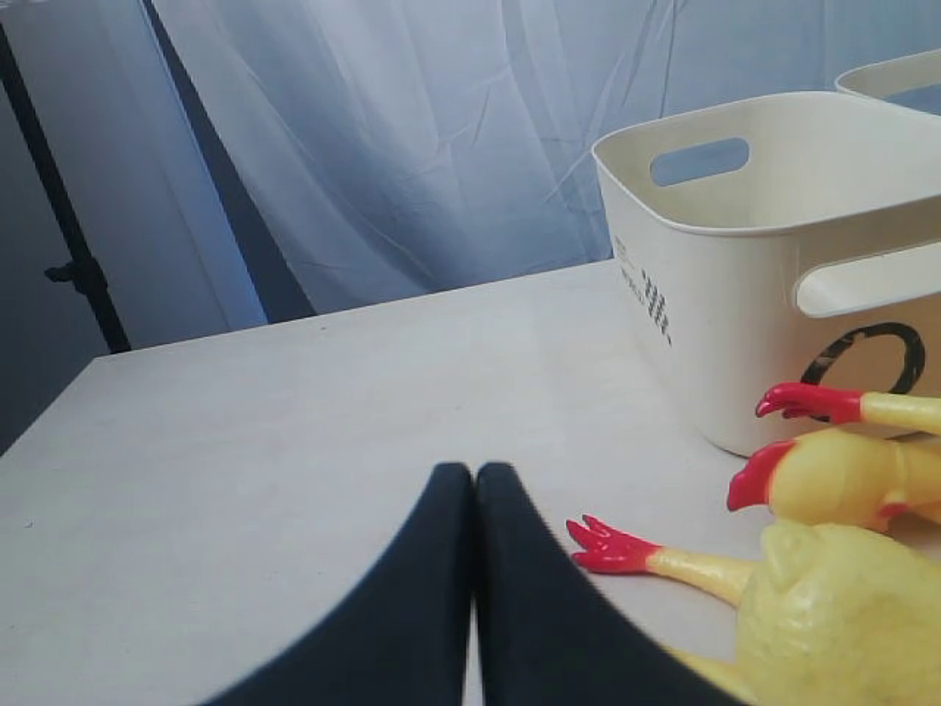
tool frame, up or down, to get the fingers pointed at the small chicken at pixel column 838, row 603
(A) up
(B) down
B
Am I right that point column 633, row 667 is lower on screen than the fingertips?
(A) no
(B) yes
B
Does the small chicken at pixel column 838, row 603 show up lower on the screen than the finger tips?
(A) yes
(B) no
A
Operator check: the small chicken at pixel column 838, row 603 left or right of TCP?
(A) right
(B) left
A
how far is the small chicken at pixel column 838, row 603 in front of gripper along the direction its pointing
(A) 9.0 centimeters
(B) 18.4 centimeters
A
